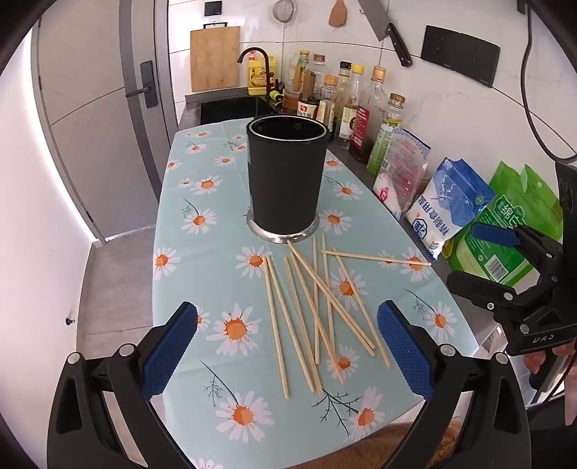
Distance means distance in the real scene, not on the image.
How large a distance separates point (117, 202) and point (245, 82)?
3.777 feet

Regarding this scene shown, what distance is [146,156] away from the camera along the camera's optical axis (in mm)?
1090

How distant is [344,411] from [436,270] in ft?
0.895

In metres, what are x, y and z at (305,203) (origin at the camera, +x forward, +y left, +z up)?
(0.307, -0.022, 0.052)

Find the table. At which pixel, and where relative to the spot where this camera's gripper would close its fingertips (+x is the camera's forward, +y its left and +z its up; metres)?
[202,224], offset (0.228, 0.148, 0.064)

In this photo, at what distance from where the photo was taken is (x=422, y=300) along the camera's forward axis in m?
0.284

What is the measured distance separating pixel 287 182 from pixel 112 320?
144.4 cm

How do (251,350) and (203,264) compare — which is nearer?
(251,350)

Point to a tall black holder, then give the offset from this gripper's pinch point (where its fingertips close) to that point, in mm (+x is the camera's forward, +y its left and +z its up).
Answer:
(286, 173), offset (128, 4, 116)

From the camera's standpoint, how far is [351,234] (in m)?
0.362

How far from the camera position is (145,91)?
781mm

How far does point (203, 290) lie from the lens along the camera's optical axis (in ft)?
0.916

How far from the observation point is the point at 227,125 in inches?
25.88

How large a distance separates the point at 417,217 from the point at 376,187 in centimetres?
11.3

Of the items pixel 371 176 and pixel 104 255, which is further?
pixel 104 255

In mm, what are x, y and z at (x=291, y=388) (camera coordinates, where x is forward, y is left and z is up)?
(207, -2, -162)

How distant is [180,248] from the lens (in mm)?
322

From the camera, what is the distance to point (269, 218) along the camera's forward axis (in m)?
0.320

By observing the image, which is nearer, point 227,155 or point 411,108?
point 411,108
